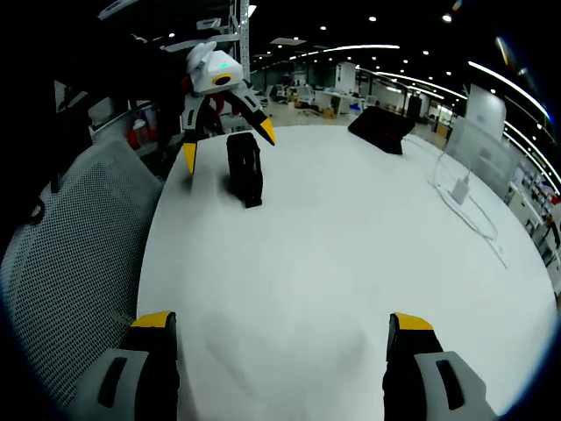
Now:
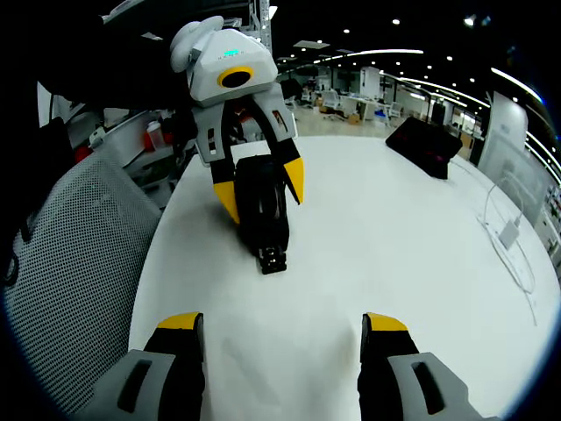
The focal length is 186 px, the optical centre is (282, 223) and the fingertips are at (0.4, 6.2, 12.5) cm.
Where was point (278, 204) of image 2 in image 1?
[255, 161]
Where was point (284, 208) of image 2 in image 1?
[259, 165]
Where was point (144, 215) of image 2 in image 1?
[149, 186]
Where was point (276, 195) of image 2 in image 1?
[254, 155]
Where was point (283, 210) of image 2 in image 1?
[258, 166]
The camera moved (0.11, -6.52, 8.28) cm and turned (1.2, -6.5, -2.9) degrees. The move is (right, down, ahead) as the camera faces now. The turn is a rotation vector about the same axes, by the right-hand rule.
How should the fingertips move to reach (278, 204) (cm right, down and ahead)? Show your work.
In image 1: (255, 161)
Lens distortion: too large to triangulate
Depth by eye ≈ 16.6 cm
Right of the camera = (x − centre x) × depth ÷ focal length = (278 − 282) × 16.6 ÷ 186 = -0.4 cm
Down from the camera = (y − centre y) × depth ÷ focal length = (204 − 223) × 16.6 ÷ 186 = -1.7 cm
From the fingertips = (right, down, depth) − fingertips = (-0.4, -1.7, 16.6) − (0.4, 6.2, 12.5) = (-0.8, -7.9, 4.1) cm
Between the fingers? no
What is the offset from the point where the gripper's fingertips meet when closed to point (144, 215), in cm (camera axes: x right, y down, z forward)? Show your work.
In image 1: (149, 186)
Lens distortion: noticeable, but triangulation still works here
With the camera's turn undone = (149, 186) rotated by (-1.2, 6.5, 2.9) degrees = (181, 187)
Disparity in x = 181 − 144 = 37 px
Pixels from centre = 181 − 282 = -101 px
Depth = (focal length × move right − pixels from centre × move ahead) ÷ disparity = (186 × 0.11 − (-101) × 8.28) ÷ 37 = (20.46 − (-836.28)) ÷ 37 = 856.74 ÷ 37 = 23.2 cm
Right of the camera ≈ -21.6 cm
Down from the camera ≈ -1.2 cm
From the fingertips = (right, down, depth) − fingertips = (-21.6, -1.2, 23.2) − (0.4, 6.2, 12.5) = (-22.0, -7.4, 10.7) cm
Between the fingers? no
